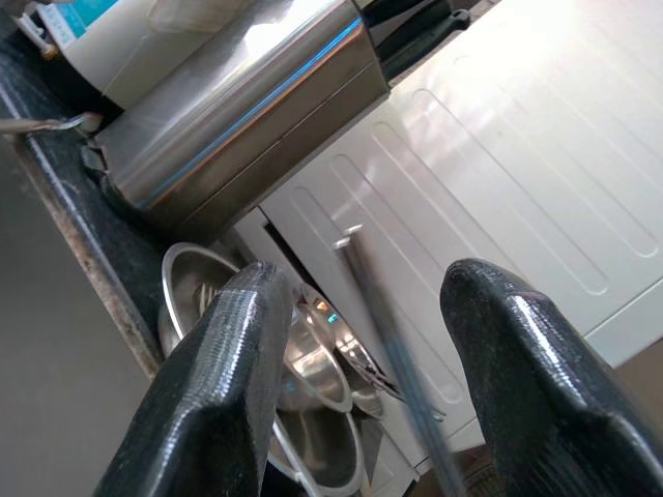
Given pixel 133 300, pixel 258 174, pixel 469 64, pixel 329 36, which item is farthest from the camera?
pixel 469 64

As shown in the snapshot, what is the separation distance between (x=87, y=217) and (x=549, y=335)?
28.6 cm

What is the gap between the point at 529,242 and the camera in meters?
0.605

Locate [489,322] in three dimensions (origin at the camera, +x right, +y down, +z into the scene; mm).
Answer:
(28, 13, 76)

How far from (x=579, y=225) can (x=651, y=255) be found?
0.323ft

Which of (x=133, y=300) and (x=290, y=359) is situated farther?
(x=290, y=359)

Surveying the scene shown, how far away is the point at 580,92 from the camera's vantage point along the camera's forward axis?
625 mm

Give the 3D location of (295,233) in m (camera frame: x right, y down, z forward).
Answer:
(-0.064, -0.027, 0.661)

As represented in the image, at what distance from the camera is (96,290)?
0.241m

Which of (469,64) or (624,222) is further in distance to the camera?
(469,64)

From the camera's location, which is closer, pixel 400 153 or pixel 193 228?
pixel 193 228

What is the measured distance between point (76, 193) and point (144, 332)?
4.61 inches

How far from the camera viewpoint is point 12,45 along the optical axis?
0.344 metres

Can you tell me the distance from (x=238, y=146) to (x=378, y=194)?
0.354m

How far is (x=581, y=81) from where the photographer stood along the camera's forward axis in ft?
2.059

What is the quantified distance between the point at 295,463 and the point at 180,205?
0.221 meters

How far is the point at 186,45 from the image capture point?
1.136 feet

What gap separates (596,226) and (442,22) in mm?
389

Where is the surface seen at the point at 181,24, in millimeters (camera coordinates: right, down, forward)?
(-130, -191, 344)

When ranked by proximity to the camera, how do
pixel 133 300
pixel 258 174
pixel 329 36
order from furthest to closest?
pixel 258 174 → pixel 329 36 → pixel 133 300

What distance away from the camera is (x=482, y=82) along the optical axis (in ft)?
2.146

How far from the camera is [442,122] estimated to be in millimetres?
656

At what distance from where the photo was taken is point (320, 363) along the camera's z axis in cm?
35.8
